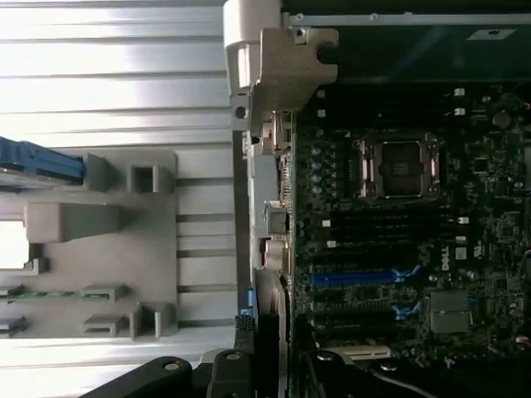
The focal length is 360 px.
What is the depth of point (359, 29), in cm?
25.0
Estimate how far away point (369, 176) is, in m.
0.386
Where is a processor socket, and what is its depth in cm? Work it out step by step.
Pixel: (398, 161)
Opposite edges: (361, 167), (438, 164)
Size in the image = √((438 - 361)² + (167 - 164)²) = 77 px
Physical size ≈ 8.5 cm
Depth = focal length · physical size / size in the image = 360 · 8.5 / 77 = 39.7 cm
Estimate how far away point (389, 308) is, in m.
0.395
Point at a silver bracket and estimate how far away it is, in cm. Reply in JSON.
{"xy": [292, 72], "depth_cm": 11.1}
